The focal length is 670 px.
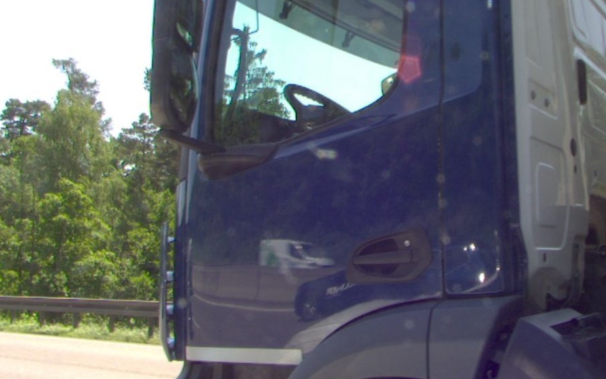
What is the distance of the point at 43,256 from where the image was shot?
3925 cm

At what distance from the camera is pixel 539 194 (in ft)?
5.62

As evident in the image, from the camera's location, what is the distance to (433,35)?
1.91 m

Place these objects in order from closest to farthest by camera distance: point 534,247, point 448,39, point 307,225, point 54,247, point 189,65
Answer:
1. point 534,247
2. point 448,39
3. point 189,65
4. point 307,225
5. point 54,247

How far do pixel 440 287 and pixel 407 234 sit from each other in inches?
7.3

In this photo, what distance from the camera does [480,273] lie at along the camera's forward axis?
71.3 inches

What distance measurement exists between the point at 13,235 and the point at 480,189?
48.9 meters

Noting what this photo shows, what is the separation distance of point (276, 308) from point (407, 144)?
71 cm

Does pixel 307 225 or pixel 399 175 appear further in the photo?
pixel 307 225

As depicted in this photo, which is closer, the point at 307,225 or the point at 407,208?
the point at 407,208

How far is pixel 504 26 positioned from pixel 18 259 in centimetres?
4182

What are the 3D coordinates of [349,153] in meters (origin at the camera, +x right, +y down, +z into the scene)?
(0.15, -0.11, 2.11)

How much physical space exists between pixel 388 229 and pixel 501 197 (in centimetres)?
37

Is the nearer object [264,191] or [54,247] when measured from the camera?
[264,191]

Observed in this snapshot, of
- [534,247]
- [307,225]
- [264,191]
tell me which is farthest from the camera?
[264,191]

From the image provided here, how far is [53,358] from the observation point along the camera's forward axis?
36.0 feet

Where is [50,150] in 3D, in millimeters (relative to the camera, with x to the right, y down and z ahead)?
(-17730, -2504, 50877)

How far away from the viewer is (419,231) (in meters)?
1.94

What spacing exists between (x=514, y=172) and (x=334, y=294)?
68cm

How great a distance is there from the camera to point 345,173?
2.12 metres

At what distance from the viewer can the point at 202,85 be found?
206 cm

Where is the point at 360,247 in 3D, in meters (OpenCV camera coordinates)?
(0.18, 0.17, 2.06)

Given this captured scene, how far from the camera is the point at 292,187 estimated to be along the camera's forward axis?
7.46 feet
